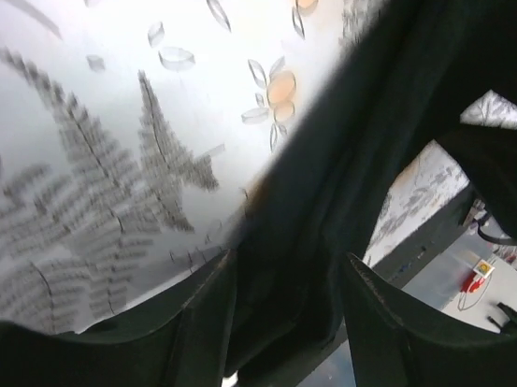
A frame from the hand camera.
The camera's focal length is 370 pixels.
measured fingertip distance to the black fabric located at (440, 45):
10.3 cm
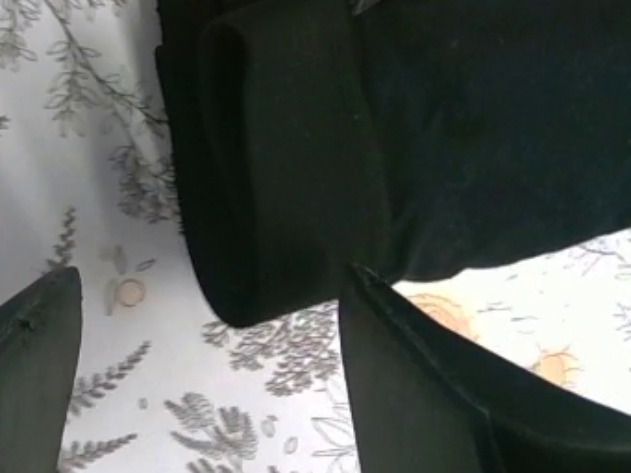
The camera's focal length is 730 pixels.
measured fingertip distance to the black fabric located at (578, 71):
11.5 cm
